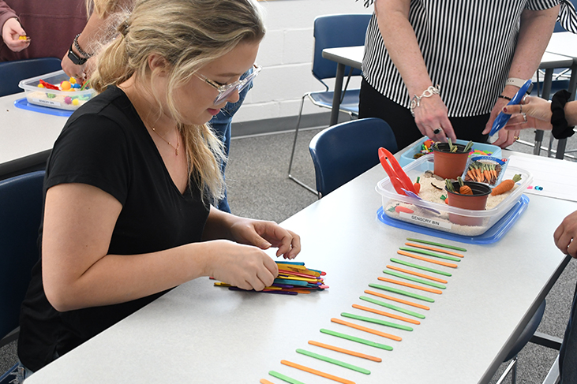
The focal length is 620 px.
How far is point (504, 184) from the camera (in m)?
1.370
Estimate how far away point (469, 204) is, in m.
1.265
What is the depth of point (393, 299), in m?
1.039
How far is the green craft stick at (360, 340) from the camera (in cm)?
92.4
